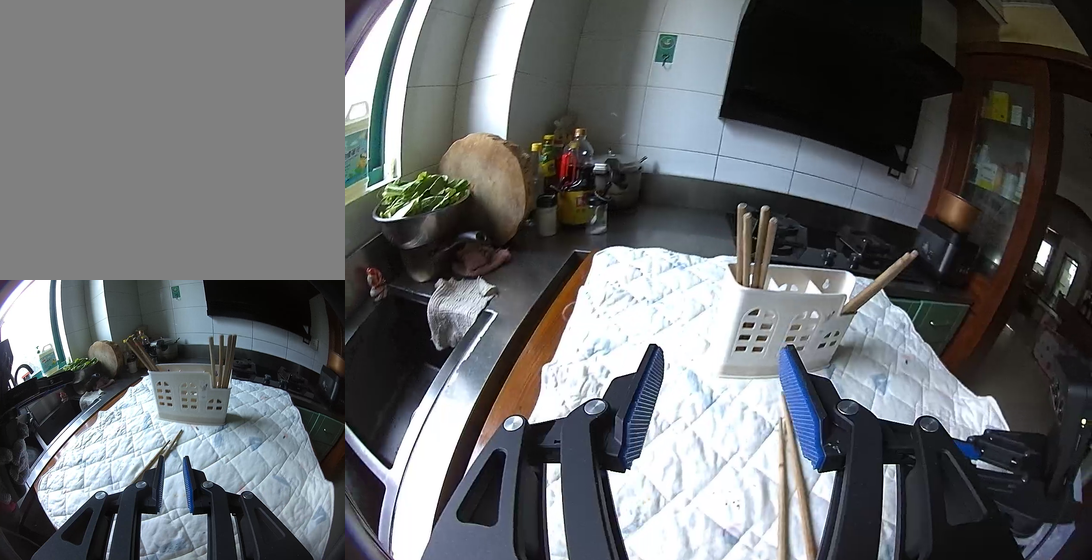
**Tell me the distance between the camera and the quilted white cloth located at 248,452. Answer in centimeters.**
Roughly 25.8 cm.

**The white utensil holder located at 193,396 — depth in centimeters?**
Roughly 29.7 cm.

**Report the depth value at point 240,333. Answer in centimeters.**
Roughly 75.1 cm.

**farther from camera: point 278,399 than point 79,453?**
Yes.

